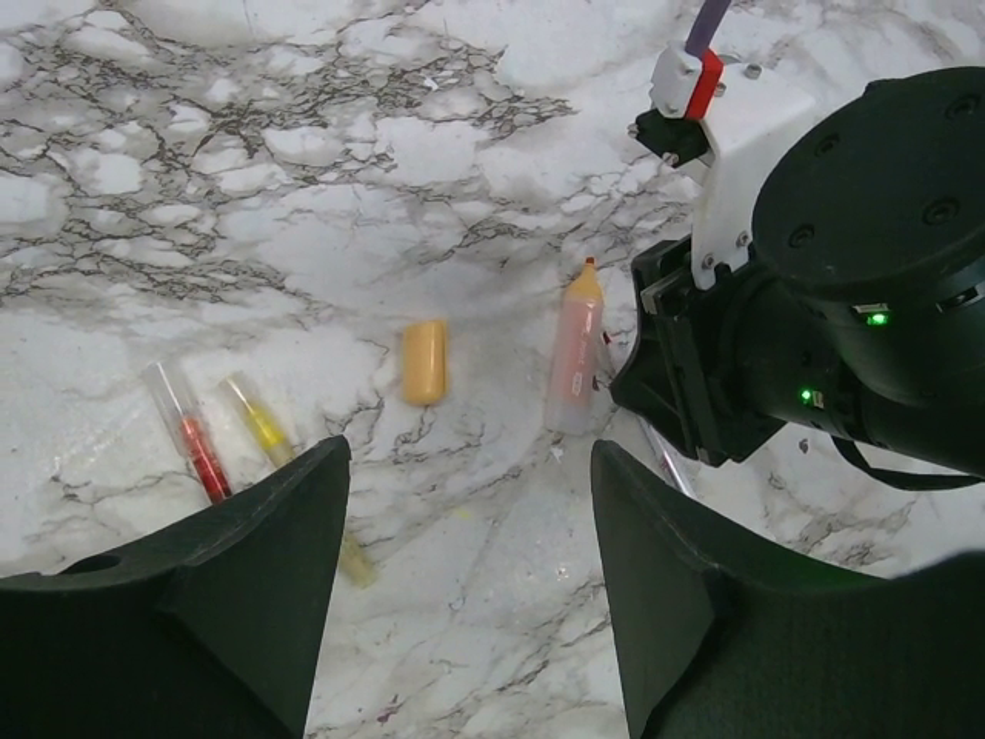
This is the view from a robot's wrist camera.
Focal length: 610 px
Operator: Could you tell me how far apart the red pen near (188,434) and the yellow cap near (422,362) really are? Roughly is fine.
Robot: 11 centimeters
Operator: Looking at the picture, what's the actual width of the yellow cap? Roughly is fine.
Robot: 2 centimeters
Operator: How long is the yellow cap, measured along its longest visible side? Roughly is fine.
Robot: 4 centimeters
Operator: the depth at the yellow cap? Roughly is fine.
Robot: 30 centimeters
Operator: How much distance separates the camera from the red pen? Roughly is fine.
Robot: 27 centimeters
